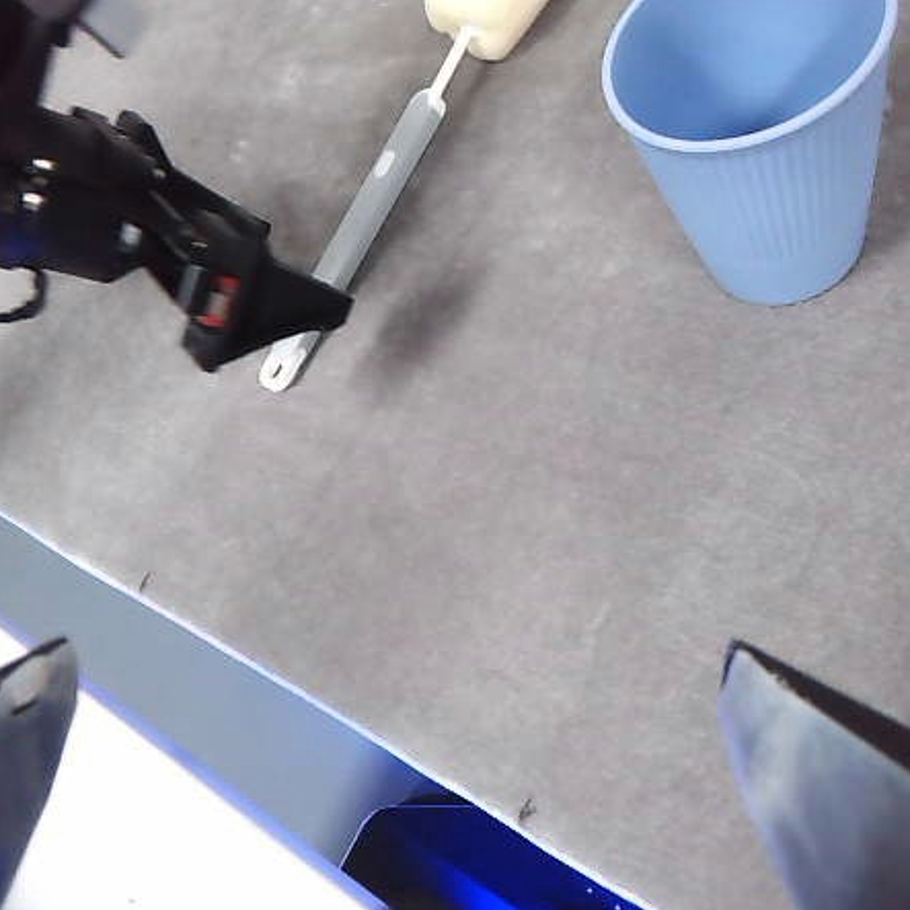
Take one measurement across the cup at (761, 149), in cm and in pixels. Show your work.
Actual size ≈ 7.7 cm
Endpoints: (637, 149), (880, 149)
Size in the image = 880 − 637 = 243 px
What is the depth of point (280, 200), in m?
0.508
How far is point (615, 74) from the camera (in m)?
0.292
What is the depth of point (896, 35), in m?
0.372
